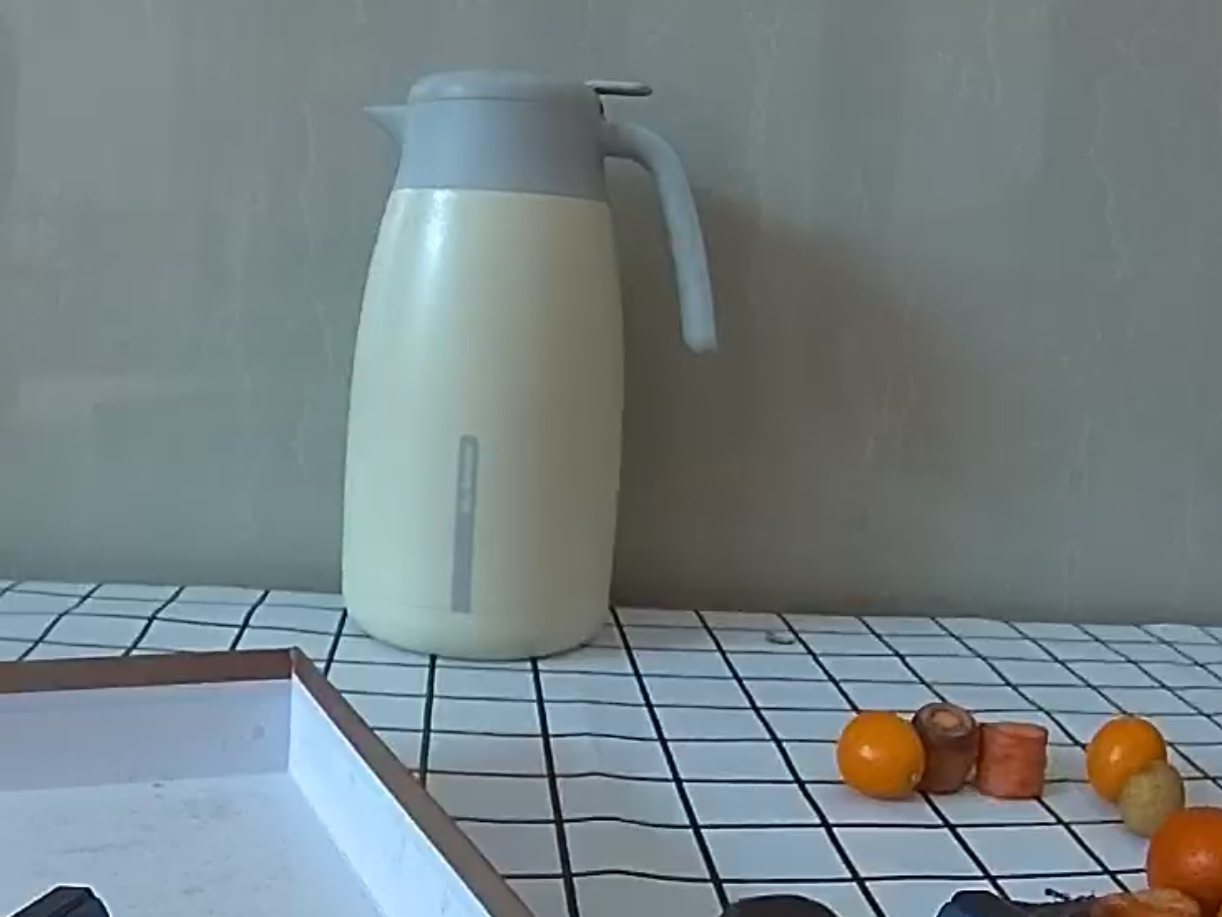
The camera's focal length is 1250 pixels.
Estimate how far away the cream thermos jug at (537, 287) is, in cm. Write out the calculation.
True size ≈ 27.1 cm
Edge pixels: (512, 656), (552, 78)
Size in pixels = √((552 - 512)² + (656 - 78)²) = 579 px
Depth = focal length × true size / size in pixels = 1250 × 27.1 / 579 = 58.5 cm
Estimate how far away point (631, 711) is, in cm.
53.6
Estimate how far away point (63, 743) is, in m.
0.406
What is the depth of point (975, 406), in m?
0.699
